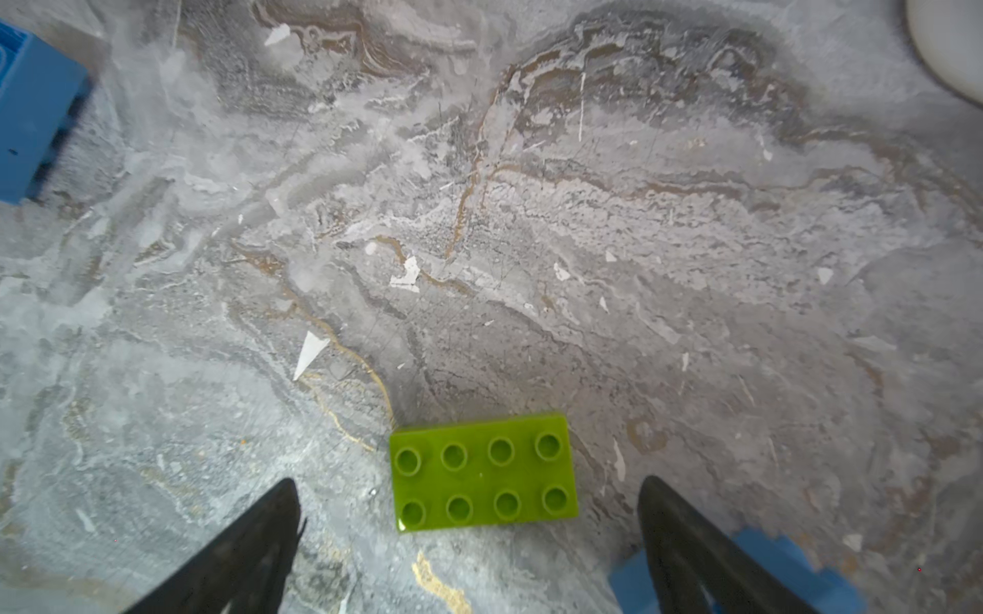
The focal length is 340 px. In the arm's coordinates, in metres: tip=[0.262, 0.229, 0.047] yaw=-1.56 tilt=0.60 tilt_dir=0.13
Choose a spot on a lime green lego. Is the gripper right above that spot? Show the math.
Lime green lego: pixel (489, 472)
Where the gripper would land: (480, 467)
Gap right in the image ~ 0.003 m
Gap up in the image ~ -0.002 m
Image right, in the arm's axes = (cos(yaw), sin(yaw)) = (cos(-1.56), sin(-1.56)) = (0.011, -1.000)
Image up, in the arm's axes = (-sin(yaw), cos(yaw)) = (1.000, 0.011)
Move = gap right * image right + gap up * image up = 0.003 * (0.011, -1.000) + (-0.002) * (1.000, 0.011) = (-0.002, -0.003) m
Target = tip + move = (0.262, 0.229) + (-0.002, -0.003) = (0.260, 0.226) m
Length of the move = sqrt((-0.002)**2 + (-0.003)**2) = 0.004 m
Lined up (within 0.02 m)? 0.004 < 0.02, so yes
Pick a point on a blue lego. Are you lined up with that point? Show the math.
Blue lego: pixel (824, 589)
Where the gripper would land: (480, 467)
Gap right in the image ~ 0.095 m
Gap up in the image ~ -0.021 m
Image right, in the arm's axes = (cos(yaw), sin(yaw)) = (cos(-1.56), sin(-1.56)) = (0.011, -1.000)
Image up, in the arm's axes = (-sin(yaw), cos(yaw)) = (1.000, 0.011)
Move = gap right * image right + gap up * image up = 0.095 * (0.011, -1.000) + (-0.021) * (1.000, 0.011) = (-0.020, -0.095) m
Target = tip + move = (0.262, 0.229) + (-0.020, -0.095) = (0.242, 0.134) m
Length of the move = sqrt((-0.020)**2 + (-0.095)**2) = 0.097 m
Lined up (within 0.02 m)? 0.097 >= 0.02, so no
